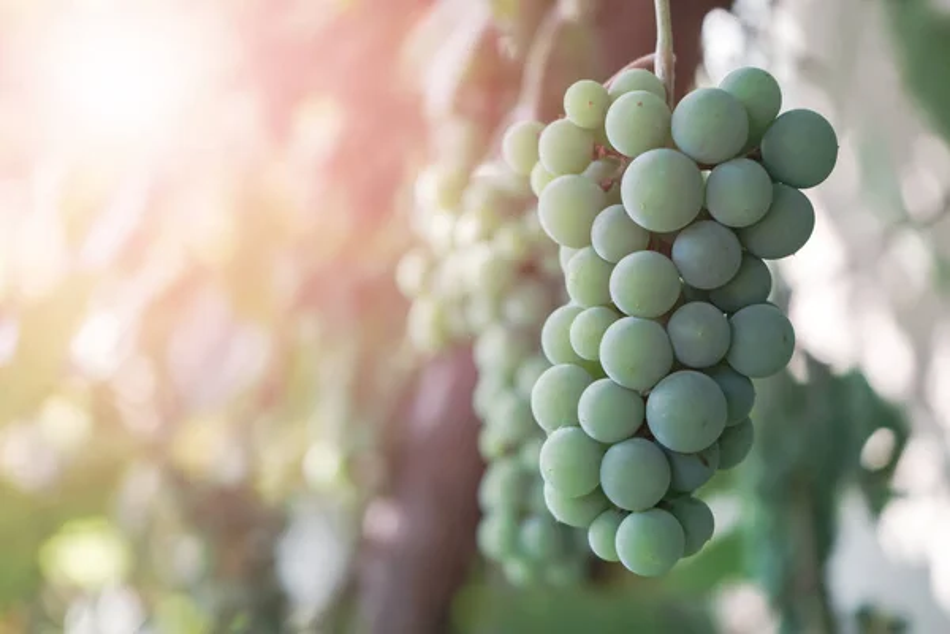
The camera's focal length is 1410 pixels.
To grasp the green grape located at <686, 411>, the gripper must open about 1.8 cm.
From one end to the other, the bunch of green grapes located at <661, 297> is roughly 10.7 cm.
